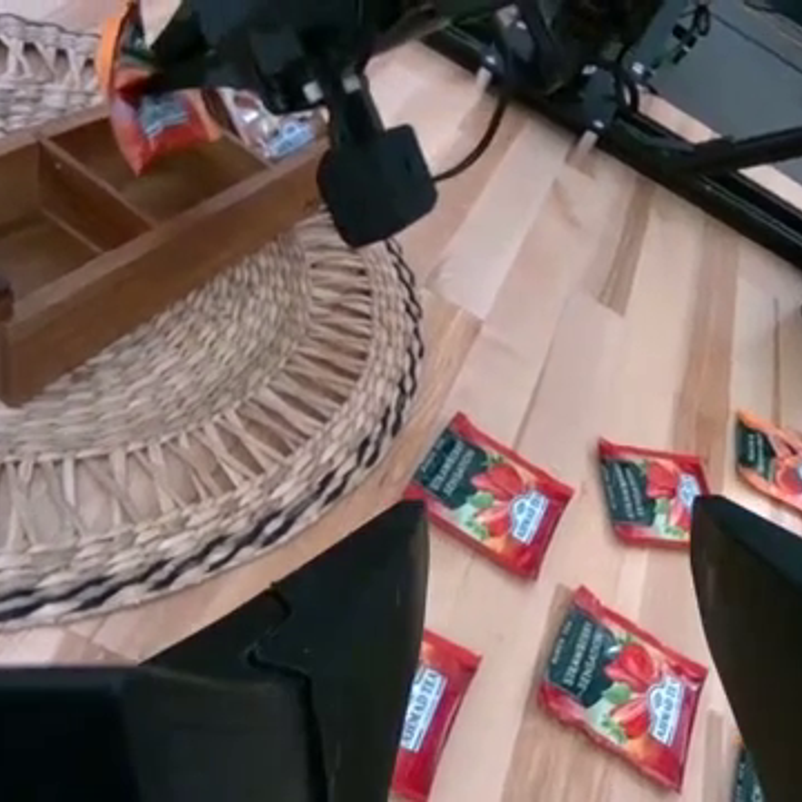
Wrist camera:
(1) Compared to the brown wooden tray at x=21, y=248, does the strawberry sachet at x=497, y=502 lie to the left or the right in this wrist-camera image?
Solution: Right.
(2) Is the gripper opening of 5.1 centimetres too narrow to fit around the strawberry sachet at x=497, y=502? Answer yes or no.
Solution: Yes.
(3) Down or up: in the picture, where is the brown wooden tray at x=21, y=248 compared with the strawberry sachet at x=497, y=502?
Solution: Up.
